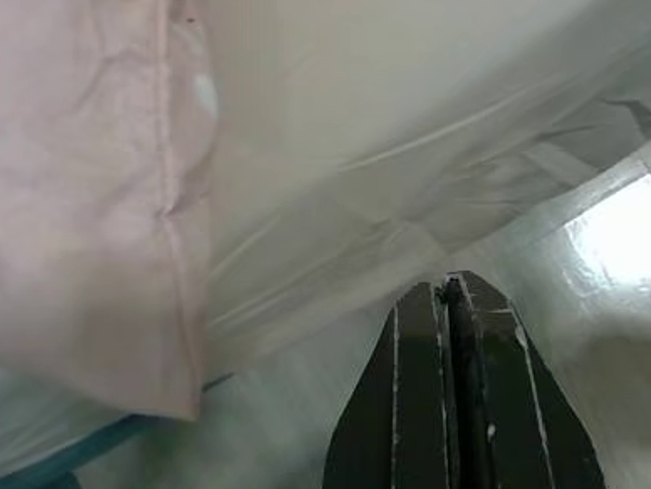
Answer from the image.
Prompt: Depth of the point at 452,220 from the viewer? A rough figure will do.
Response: Approximately 38cm.

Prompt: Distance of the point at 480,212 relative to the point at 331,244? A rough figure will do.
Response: Just about 12cm.

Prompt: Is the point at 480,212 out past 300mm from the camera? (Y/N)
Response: Y

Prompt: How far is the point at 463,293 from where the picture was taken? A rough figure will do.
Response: I'd say 9cm.

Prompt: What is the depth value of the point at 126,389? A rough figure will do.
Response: I'd say 20cm.

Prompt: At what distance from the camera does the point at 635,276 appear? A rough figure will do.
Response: Maybe 65cm.

